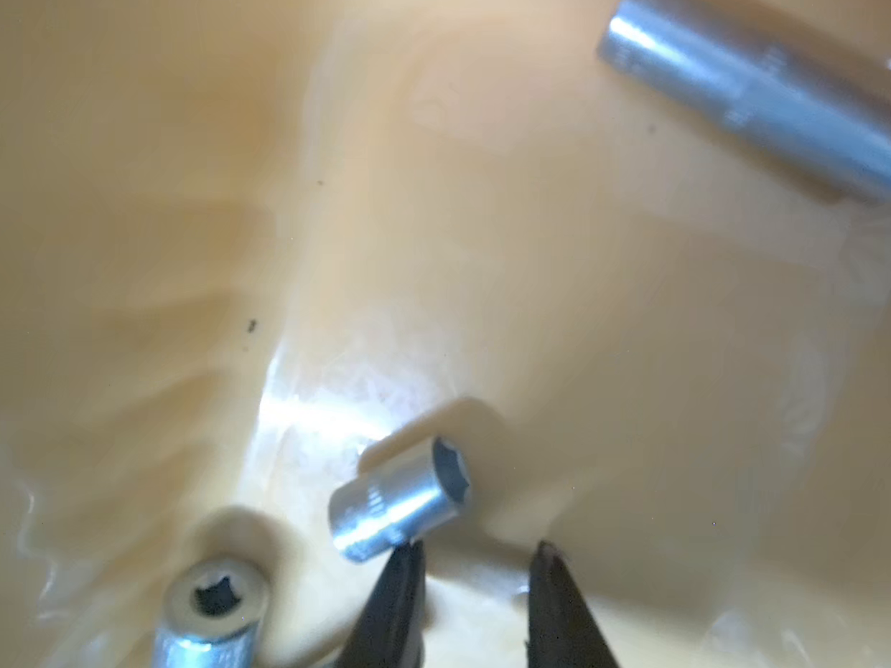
Question: Would you need to slide right to line up with the short socket? Answer yes or no.
Answer: No

Question: In the hand cam, gripper up or down to aim squarely at the short socket?
Answer: Up from the camera's view.

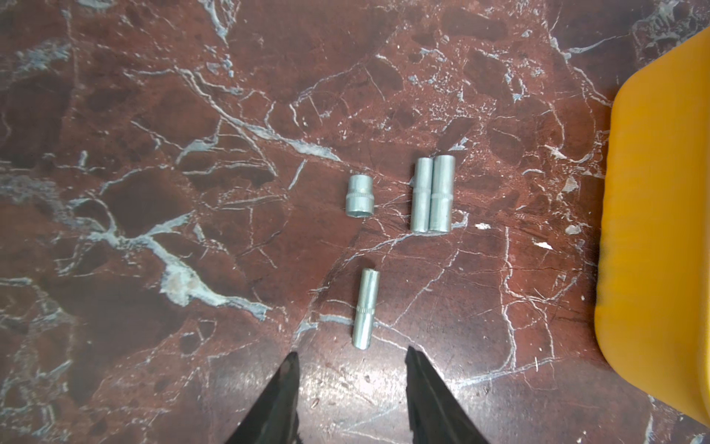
Question: In the hand cam, gripper up or down to aim squarely at the short socket located at (x=359, y=196)?
Answer: Up from the camera's view.

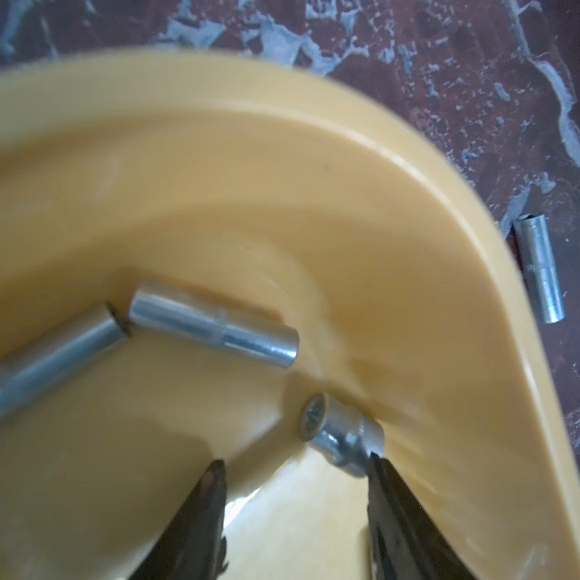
Question: In the hand cam, gripper up or down to aim squarely at the slim long socket located at (x=6, y=383)?
Answer: Up from the camera's view.

